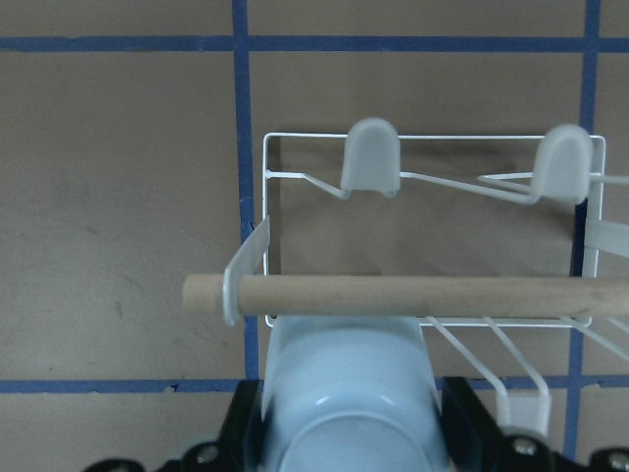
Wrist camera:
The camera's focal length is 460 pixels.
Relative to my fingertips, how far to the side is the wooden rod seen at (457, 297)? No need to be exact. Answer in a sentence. The sideways correction needed to align the end effector with the wooden rod seen at (457, 297) is 3 centimeters right.
